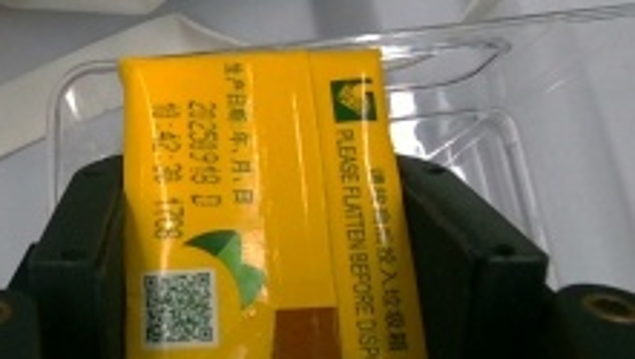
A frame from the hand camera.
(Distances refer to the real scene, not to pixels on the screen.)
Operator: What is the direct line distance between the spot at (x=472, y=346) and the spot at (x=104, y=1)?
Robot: The distance of the spot at (x=472, y=346) from the spot at (x=104, y=1) is about 15.7 cm.
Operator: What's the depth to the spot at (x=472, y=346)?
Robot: The range from the camera to the spot at (x=472, y=346) is 7.5 cm.
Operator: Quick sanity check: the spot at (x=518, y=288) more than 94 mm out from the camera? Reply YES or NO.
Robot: NO
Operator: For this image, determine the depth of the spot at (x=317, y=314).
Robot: Measured from the camera, the spot at (x=317, y=314) is 8.0 cm away.
